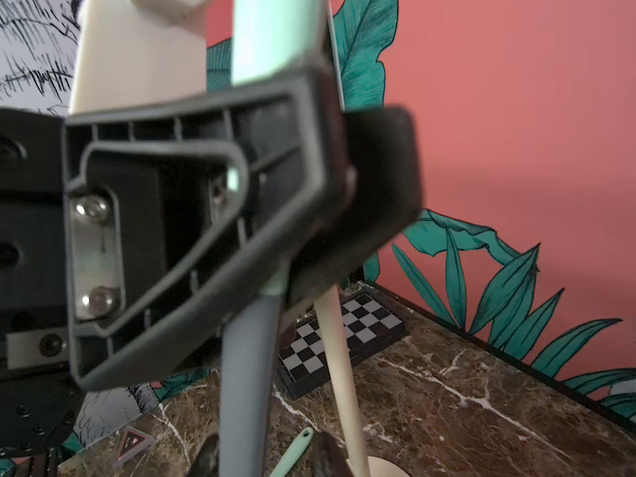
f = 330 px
How far is the spot at pixel 574,318 from where the picture was taken? Use inches.

19.9

Is the spot at pixel 63,48 in excess of 11 inches from the lens? True or false?

true

Taking 10 inches as the threshold, is the spot at pixel 602,280 beyond it from the camera? True or false?

true

Is the spot at pixel 438,411 less than 10 inches away from where the picture was taken? True or false?

false

Let me know the depth of the spot at pixel 386,342. Use inches.

24.5

What's the z-distance of the spot at pixel 192,406 from the camera? Use inches.

22.5

